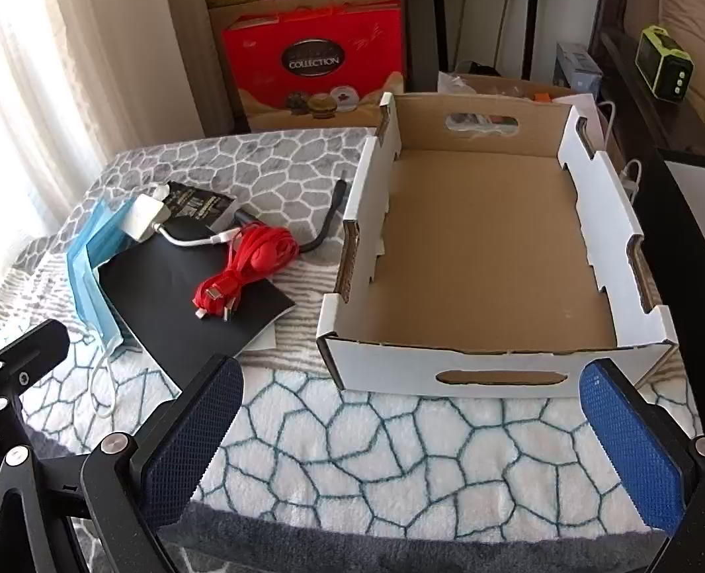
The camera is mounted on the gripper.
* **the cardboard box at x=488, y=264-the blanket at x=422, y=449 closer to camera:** the blanket
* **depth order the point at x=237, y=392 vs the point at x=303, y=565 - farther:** the point at x=303, y=565
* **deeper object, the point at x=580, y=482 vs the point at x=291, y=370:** the point at x=291, y=370
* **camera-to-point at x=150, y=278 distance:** 289 mm
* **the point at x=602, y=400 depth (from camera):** 86 mm
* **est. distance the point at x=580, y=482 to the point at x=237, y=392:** 188 mm
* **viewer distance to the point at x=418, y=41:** 927 mm
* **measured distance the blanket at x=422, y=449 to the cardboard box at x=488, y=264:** 142 mm
